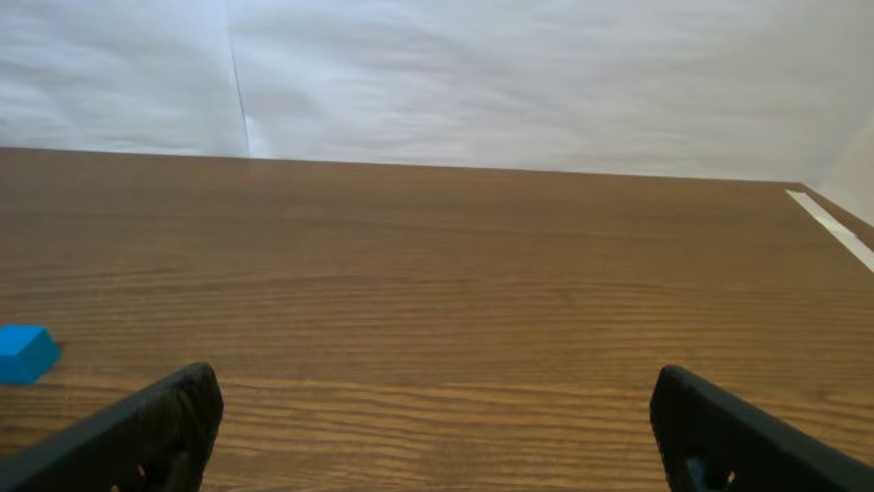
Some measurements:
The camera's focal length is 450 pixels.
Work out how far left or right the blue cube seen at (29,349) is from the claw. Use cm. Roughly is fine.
27 left
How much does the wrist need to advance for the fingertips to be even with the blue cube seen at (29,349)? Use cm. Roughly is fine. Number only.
15
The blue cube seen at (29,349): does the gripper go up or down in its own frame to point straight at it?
down
